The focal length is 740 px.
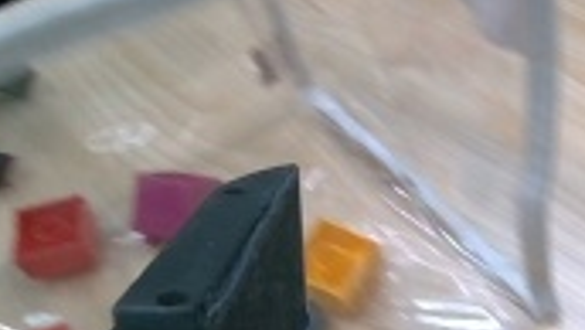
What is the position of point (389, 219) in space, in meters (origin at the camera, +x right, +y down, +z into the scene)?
(0.049, 0.027, 0.367)

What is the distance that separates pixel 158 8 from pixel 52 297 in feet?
0.847

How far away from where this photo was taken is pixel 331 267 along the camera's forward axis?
1.092 feet

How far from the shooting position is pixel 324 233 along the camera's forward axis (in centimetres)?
34.6

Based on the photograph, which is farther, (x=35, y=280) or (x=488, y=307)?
(x=35, y=280)

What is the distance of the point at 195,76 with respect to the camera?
1.580ft

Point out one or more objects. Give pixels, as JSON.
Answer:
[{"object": "clear plastic pouch", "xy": [423, 73]}]

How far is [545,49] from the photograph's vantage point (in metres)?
0.205

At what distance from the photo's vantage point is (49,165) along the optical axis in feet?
1.496

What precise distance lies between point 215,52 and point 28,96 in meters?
0.116

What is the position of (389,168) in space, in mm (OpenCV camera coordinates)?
(51, 2, 381)

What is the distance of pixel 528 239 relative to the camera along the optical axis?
0.854 feet

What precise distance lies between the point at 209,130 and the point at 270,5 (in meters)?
0.096

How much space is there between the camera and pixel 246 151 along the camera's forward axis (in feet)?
1.393

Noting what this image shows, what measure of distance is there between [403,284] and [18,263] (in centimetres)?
19.3

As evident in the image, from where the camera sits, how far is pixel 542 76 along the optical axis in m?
0.210
